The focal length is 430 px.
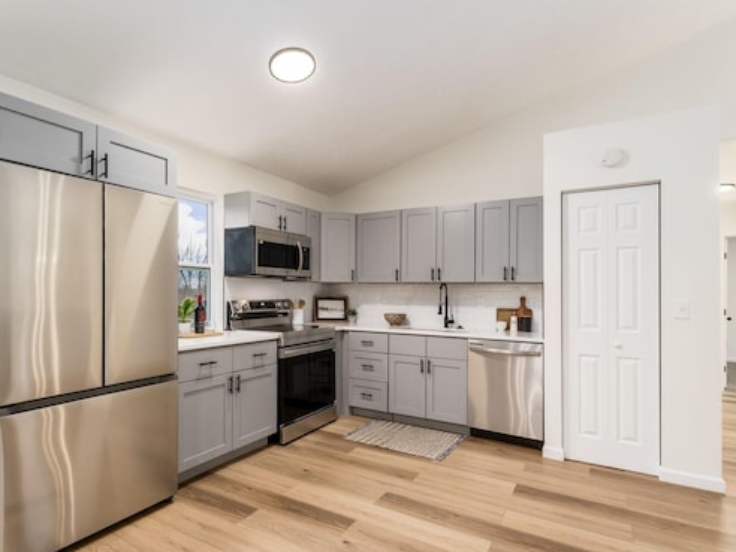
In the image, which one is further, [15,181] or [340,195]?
[340,195]

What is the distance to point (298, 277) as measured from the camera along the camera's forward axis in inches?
178

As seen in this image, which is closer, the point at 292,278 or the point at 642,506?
the point at 642,506

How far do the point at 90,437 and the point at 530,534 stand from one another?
2401mm

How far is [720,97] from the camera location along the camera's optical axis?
3576mm

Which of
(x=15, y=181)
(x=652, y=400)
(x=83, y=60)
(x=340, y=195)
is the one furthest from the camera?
(x=340, y=195)

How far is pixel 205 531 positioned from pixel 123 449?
64cm

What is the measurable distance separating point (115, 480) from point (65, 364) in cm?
72

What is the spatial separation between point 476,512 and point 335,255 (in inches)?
122

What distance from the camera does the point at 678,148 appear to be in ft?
9.63

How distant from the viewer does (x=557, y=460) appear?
331 cm

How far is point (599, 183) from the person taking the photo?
10.4ft

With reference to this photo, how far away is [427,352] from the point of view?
407cm

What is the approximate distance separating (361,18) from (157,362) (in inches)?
96.6

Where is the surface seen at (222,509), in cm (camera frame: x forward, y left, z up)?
(258, 88, -141)

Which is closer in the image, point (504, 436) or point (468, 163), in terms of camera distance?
point (504, 436)

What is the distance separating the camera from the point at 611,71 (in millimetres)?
3929

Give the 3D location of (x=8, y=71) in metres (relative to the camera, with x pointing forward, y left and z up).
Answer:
(2.53, 2.06, 1.17)

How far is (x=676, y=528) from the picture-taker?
233 centimetres

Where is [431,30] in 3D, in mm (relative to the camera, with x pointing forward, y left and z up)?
(2945, -434, 1658)

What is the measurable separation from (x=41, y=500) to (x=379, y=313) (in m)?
3.60

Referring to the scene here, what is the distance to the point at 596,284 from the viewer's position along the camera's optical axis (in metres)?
3.22

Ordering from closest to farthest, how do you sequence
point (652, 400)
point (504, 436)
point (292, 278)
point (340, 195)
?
point (652, 400) → point (504, 436) → point (292, 278) → point (340, 195)
